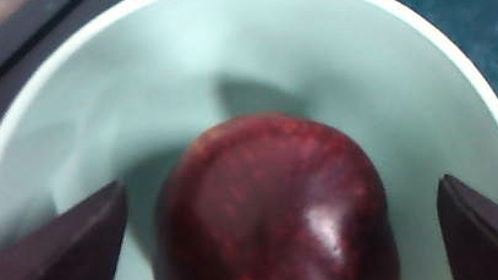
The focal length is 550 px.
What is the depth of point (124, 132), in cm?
15.7
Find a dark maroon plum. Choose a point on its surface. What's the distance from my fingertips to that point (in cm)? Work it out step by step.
Where the fingertips would meet: at (289, 194), depth ≈ 12.3 cm
Dark maroon plum: at (275, 231), depth ≈ 11.5 cm
Ahead = object depth - fingertip depth = 11.5 - 12.3 = -0.8 cm
Right of the fingertips ≈ -0.3 cm
Down from the fingertips ≈ 0.6 cm
Total distance = √(ahead² + right² + down²) = √((-0.8)² + (-0.3)² + 0.6²) = 1.0 cm
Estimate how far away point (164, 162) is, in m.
0.169
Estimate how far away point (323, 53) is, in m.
0.160
